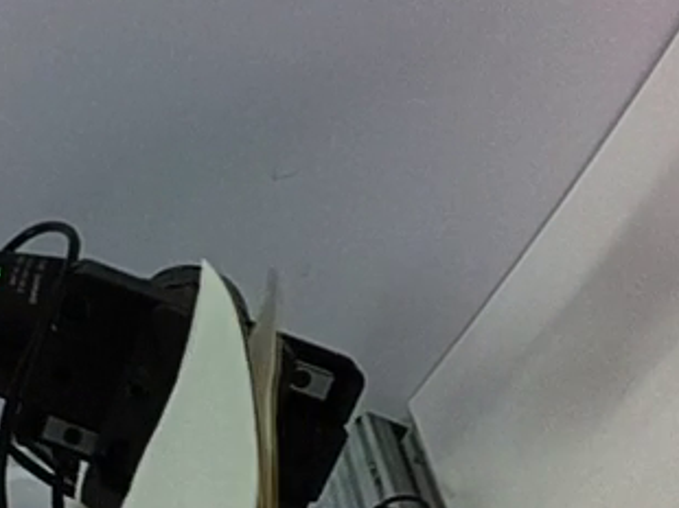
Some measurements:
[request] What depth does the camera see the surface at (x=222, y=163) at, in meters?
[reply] Approx. 0.561 meters.
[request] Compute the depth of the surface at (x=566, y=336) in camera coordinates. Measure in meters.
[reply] Approx. 0.569 meters.
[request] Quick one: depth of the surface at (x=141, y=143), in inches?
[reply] Approx. 21.3 inches.
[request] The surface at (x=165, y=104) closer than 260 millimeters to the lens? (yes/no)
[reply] No.
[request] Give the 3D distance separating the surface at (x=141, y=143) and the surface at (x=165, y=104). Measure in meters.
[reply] Approx. 0.036 meters.
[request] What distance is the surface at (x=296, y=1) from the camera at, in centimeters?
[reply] Approx. 51.1 centimeters.
